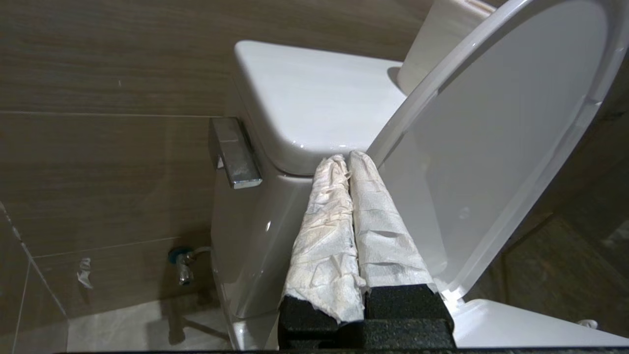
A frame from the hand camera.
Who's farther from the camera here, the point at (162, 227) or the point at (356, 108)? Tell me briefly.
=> The point at (162, 227) is deeper.
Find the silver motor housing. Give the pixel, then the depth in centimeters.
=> This photo doesn't show any silver motor housing.
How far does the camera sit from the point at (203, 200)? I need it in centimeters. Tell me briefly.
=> The camera is 62.3 centimetres from the point at (203, 200).
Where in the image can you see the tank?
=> (314, 103)
